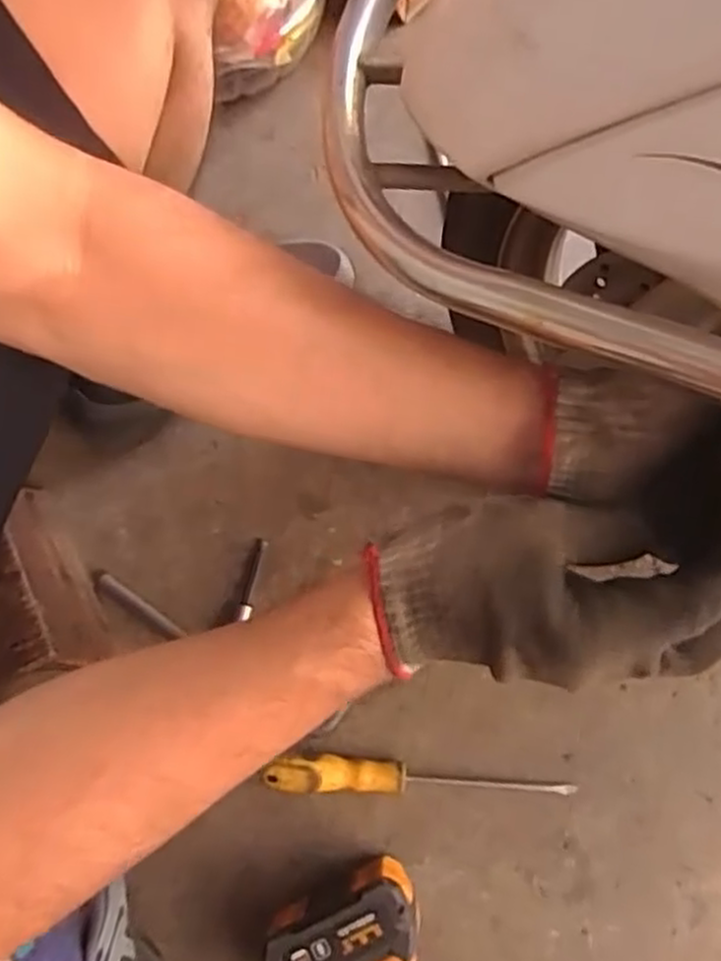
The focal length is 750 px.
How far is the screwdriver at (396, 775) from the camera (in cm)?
59.6
